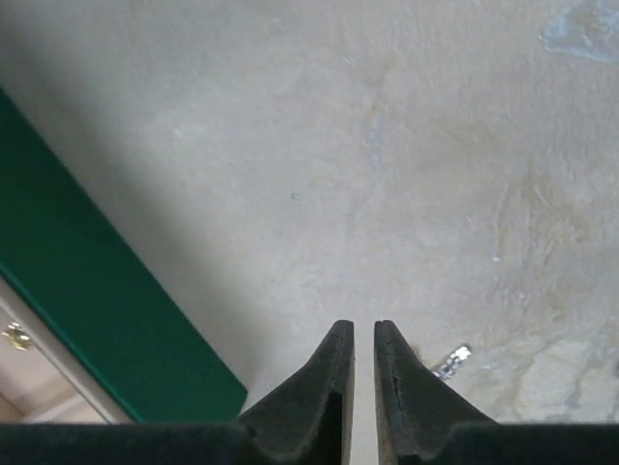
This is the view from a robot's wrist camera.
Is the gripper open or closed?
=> Slightly open
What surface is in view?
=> A worn, stained grey surface
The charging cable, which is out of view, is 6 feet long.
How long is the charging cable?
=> The charging cable is 6 feet long.
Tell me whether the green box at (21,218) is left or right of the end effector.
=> Left.
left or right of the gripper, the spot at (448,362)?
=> Right.
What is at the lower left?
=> It is a green box with a pale interior, partly in view.
